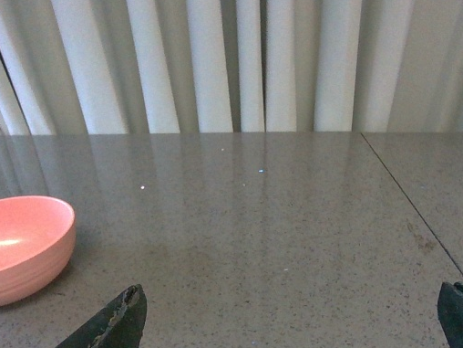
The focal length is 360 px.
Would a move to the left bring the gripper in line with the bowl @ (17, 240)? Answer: Yes.
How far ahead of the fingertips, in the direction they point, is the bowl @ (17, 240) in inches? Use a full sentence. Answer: Measured along the approach axis, the fingertips are short of the bowl @ (17, 240) by 9.3 in.
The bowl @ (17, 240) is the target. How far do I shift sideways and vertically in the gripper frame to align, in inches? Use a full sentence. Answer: The sideways and vertical offset from the gripper's axis to the bowl @ (17, 240) is 10.1 in to the left and 5.8 in down.
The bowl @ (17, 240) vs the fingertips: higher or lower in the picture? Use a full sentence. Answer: In the picture, the bowl @ (17, 240) appears higher than the fingertips.
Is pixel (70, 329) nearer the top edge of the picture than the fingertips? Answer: No.
